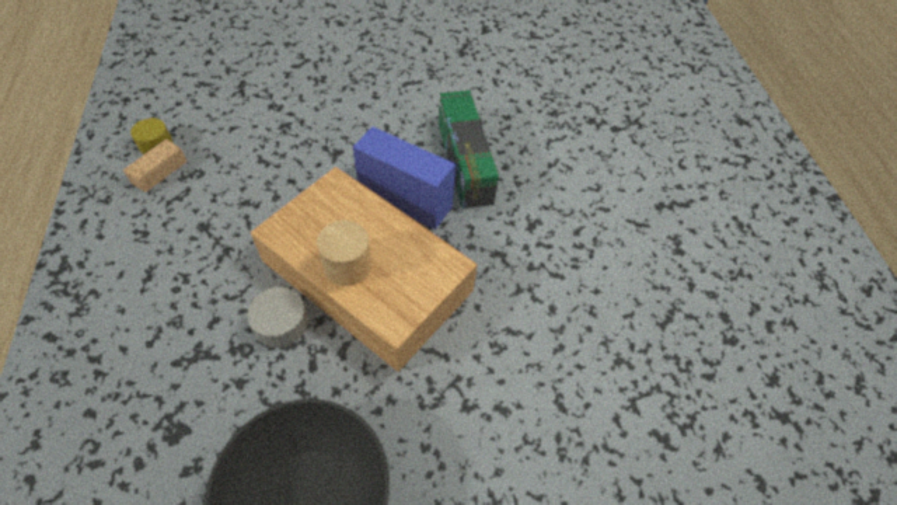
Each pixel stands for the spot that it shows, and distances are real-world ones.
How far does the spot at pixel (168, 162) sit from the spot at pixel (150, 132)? approx. 0.04 meters
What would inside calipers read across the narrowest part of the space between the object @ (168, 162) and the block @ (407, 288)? approx. 0.15 meters
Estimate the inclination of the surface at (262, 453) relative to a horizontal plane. approx. 47°
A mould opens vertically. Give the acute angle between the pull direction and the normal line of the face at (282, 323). approx. 1°
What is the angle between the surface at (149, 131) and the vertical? approx. 89°
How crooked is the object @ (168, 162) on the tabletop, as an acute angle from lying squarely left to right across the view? approx. 55°
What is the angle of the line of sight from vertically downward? approx. 34°
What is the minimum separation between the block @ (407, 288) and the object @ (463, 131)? approx. 0.07 meters
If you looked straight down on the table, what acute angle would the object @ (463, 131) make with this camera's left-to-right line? approx. 78°
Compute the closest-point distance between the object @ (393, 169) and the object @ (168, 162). approx. 0.18 meters
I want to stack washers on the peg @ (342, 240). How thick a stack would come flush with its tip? approx. 0.04 meters
